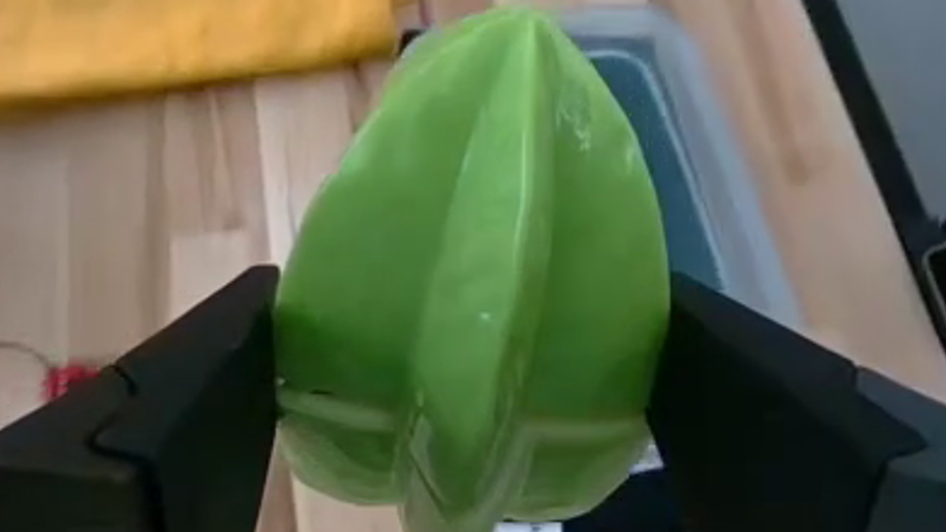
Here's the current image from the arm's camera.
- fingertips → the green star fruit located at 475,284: 0.026 m.
